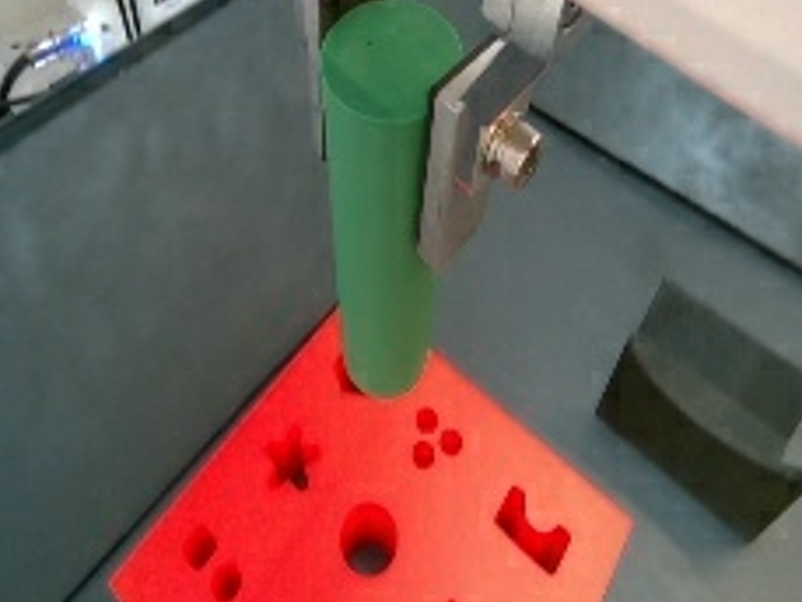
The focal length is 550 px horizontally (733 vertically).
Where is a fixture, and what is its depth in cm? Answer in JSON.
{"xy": [723, 400], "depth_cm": 42.9}
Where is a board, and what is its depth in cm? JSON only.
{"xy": [236, 593], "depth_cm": 34.4}
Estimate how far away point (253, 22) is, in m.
0.449
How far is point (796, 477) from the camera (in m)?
0.332
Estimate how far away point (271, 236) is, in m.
0.453
